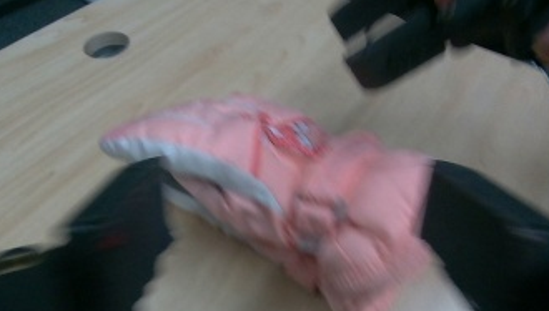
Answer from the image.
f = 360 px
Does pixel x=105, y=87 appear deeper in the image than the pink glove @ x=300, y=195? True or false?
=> True
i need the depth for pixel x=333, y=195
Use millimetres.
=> 191 millimetres
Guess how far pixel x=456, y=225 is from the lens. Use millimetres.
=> 79 millimetres
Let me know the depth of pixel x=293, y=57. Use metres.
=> 0.391 metres
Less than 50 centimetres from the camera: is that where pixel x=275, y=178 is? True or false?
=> True
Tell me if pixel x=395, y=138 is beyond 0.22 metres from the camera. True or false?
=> True
